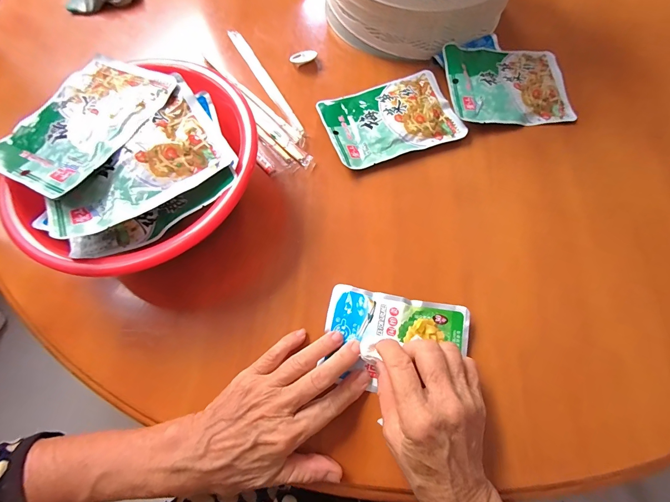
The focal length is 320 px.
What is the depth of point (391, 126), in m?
0.376
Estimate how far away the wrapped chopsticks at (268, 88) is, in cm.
40.6
